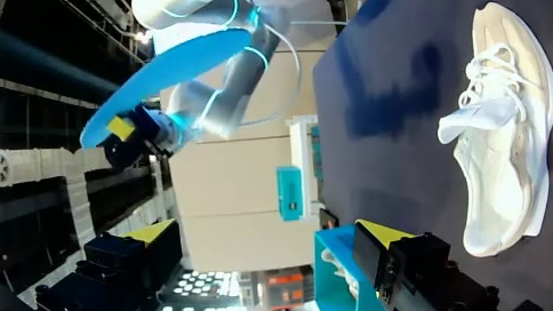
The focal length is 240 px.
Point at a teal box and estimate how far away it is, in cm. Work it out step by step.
Position in the image: (288, 175)
Edges: (288, 166), (291, 219)
Span in the image = sqrt((291 - 288)**2 + (219 - 166)**2) = 53 px
Real span ~ 41.9 cm
Distance = focal length * real span / span in the image = 240 * 41.9 / 53 = 189.7 cm
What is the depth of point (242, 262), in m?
2.52
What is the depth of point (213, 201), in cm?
238.7
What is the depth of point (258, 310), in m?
5.92
